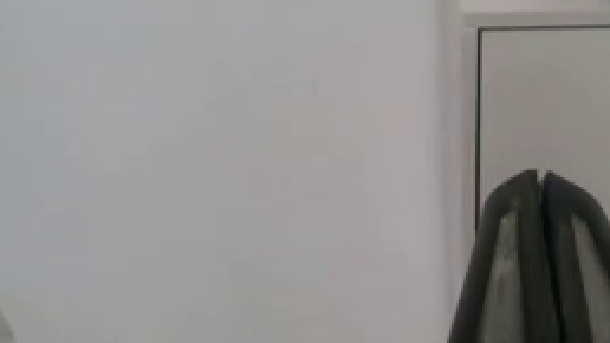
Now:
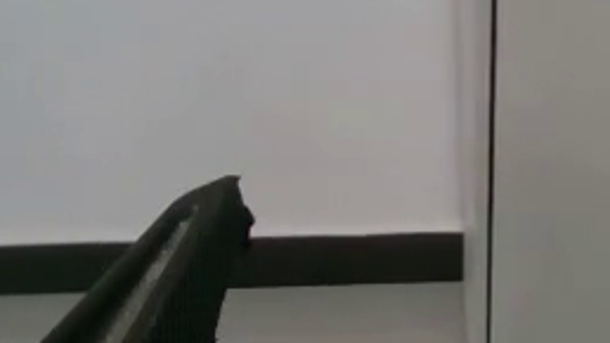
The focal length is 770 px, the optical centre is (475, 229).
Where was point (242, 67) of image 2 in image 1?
[270, 298]
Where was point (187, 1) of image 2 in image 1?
[229, 257]
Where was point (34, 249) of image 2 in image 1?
out of view
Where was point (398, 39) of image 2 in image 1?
[395, 278]
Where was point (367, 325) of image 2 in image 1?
out of view
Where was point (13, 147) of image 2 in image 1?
out of view
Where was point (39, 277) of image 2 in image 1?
out of view
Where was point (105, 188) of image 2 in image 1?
out of view
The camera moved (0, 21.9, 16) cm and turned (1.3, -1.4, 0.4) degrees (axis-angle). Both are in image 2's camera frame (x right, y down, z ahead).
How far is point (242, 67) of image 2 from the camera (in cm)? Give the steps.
Same point in image 1: (270, 298)
Lens distortion: small
Without the rotation = (270, 298) rotated by (-1.3, 1.4, -0.4) degrees = (290, 317)
Shift in y = 317 - 67 = 250 px
Pixels from centre = 317 - 229 = 88 px
Depth = (focal length · move down - pixels from centre · move ahead) / shift = (770 · 21.9 - 88 · 16) / 250 = (16863 - 1408) / 250 = 15455 / 250 = 61.8 cm
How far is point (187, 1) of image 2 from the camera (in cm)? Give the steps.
Same point in image 1: (229, 257)
Lens distortion: small
Without the rotation = (229, 257) rotated by (-1.3, 1.4, -0.4) degrees = (250, 276)
Shift in y = 276 - 1 = 275 px
Pixels from centre = 276 - 229 = 47 px
Depth = (focal length · move down - pixels from centre · move ahead) / shift = (770 · 21.9 - 47 · 16) / 275 = (16863 - 752) / 275 = 16111 / 275 = 58.6 cm
